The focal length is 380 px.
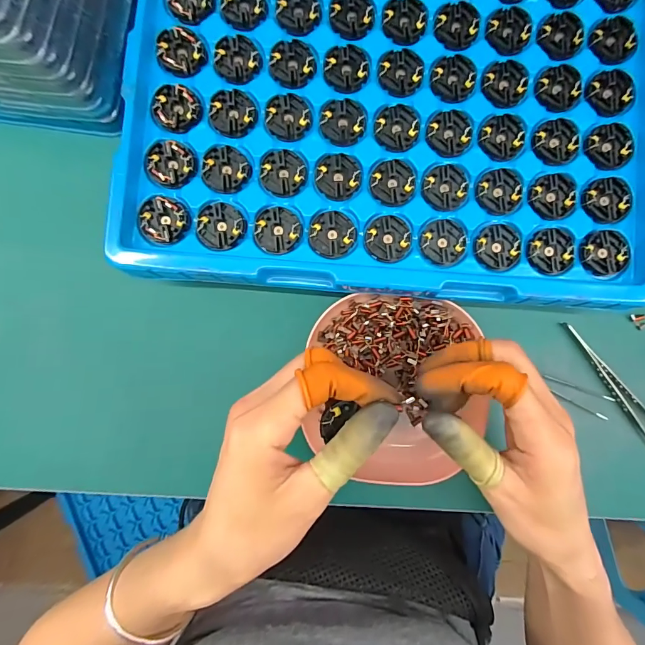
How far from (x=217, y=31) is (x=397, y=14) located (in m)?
0.127

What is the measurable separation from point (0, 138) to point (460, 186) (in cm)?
57.8

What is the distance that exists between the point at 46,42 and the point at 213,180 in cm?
11.8

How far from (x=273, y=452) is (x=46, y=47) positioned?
27.1 cm

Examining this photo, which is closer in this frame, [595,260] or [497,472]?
[497,472]

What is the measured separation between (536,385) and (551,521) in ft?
0.220

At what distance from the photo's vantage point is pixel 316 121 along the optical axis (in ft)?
0.845

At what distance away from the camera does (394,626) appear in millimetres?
264

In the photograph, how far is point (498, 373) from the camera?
0.616 feet

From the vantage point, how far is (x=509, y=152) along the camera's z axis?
246 mm

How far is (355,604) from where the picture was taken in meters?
0.310

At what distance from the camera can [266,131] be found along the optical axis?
0.856 ft

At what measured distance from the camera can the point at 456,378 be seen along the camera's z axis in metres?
0.194

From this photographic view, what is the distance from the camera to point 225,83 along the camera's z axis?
0.261m

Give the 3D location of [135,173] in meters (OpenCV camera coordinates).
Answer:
(-0.122, -0.101, 0.262)

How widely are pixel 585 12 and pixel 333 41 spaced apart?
7.21 inches

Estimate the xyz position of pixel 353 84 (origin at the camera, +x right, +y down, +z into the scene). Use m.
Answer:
(0.024, -0.169, 0.254)

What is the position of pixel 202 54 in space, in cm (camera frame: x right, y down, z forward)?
(-8.1, -18.8, 26.0)

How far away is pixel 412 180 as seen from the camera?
0.827 ft

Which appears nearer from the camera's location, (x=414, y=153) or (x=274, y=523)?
(x=274, y=523)
